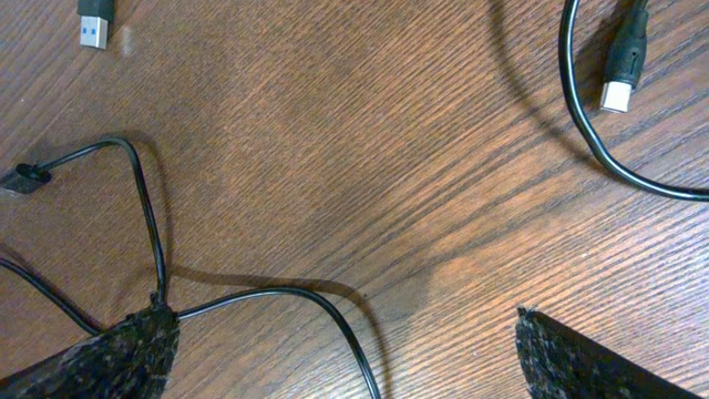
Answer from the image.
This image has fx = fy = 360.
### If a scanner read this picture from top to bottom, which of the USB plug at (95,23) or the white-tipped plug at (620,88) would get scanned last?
the white-tipped plug

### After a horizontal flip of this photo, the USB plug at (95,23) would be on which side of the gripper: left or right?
right

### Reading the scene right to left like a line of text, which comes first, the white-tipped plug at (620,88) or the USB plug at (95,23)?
the white-tipped plug

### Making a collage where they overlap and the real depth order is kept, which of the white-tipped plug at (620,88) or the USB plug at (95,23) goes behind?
the USB plug

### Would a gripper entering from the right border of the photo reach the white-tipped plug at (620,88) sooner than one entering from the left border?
yes

